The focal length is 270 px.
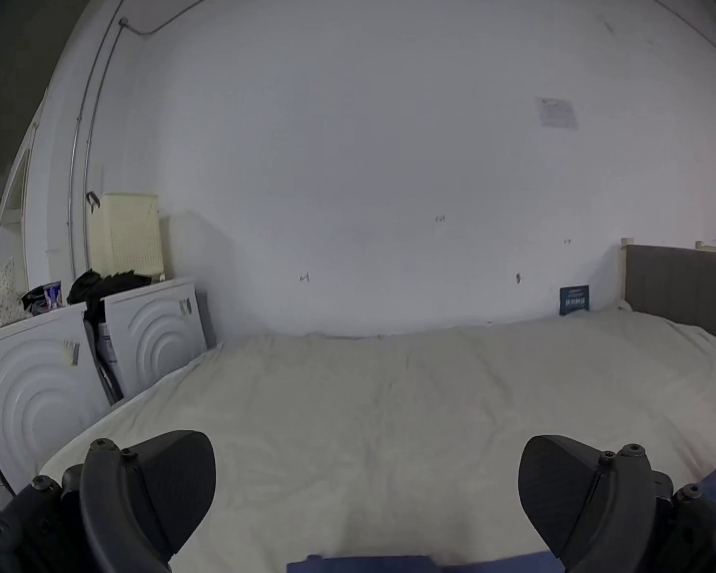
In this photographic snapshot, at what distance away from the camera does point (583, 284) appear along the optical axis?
1015 millimetres

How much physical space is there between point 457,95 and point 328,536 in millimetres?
1509

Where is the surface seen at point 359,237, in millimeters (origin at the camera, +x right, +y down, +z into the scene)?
(7, -219, 1201)

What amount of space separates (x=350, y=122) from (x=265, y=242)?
0.70m

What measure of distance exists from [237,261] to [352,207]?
655 millimetres

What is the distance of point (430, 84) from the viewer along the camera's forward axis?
102.3 centimetres

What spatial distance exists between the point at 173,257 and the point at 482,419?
1.74 metres

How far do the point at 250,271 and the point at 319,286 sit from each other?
384 mm

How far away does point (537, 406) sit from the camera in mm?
449

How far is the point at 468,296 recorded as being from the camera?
3.743 feet

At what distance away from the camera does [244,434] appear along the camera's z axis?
49.6 centimetres

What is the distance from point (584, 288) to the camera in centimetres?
101.5

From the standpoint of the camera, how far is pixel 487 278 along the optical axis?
3.656ft

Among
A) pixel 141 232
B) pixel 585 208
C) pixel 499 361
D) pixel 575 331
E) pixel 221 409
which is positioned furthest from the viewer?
pixel 141 232

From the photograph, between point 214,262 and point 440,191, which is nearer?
point 440,191

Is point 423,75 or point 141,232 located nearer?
point 423,75

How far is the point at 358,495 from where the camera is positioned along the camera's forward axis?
328 millimetres

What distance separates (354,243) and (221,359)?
74.0 cm

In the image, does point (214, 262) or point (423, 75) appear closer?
point (423, 75)

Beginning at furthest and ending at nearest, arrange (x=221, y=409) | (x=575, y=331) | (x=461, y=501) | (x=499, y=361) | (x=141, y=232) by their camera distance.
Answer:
(x=141, y=232)
(x=575, y=331)
(x=499, y=361)
(x=221, y=409)
(x=461, y=501)

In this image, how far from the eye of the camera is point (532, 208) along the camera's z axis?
1.03 metres

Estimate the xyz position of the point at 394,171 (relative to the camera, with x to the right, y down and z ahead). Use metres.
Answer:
(0.155, -0.504, 1.129)

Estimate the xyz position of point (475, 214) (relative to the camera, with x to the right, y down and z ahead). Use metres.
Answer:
(0.506, -0.316, 1.088)
